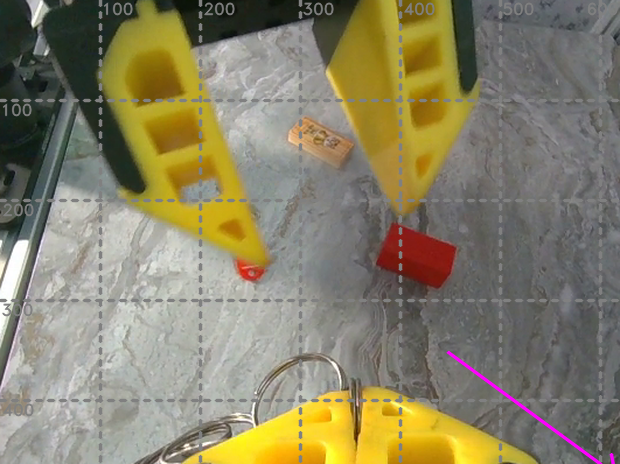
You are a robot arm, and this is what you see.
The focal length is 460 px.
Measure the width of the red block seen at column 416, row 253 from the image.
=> 3.9 cm
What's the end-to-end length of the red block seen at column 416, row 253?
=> Roughly 6.1 cm.
